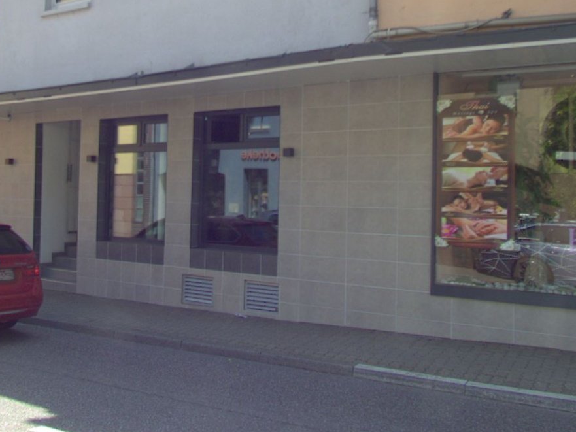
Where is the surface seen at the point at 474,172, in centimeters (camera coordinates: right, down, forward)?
(198, -46, 746)

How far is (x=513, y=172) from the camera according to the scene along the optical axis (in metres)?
7.31

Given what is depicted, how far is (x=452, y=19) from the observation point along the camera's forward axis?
7573mm

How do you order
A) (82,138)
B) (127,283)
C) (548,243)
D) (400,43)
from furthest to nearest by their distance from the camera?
(82,138)
(127,283)
(548,243)
(400,43)

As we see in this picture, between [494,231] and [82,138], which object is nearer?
[494,231]

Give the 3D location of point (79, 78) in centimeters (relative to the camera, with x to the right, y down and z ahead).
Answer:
(-343, -219, 1026)

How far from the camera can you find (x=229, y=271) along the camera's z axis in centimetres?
883

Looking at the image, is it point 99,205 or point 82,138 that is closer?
point 99,205

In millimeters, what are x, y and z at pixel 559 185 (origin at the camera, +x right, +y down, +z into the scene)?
(3384, -395, 8914)

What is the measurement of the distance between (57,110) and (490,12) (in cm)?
677

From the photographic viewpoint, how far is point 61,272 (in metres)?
7.19

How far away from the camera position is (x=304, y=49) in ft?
22.5

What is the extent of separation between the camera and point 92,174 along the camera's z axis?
1010 centimetres

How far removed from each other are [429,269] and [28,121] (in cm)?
720

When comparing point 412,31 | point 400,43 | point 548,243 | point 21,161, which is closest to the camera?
point 400,43

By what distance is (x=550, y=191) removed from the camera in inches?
308

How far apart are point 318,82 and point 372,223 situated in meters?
1.82

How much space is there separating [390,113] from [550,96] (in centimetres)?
252

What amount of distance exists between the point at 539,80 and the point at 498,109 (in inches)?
46.5

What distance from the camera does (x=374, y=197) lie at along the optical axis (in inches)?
311

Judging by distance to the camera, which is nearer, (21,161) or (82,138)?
(21,161)

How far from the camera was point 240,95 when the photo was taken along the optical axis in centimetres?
873

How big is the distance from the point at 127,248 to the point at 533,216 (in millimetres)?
5497
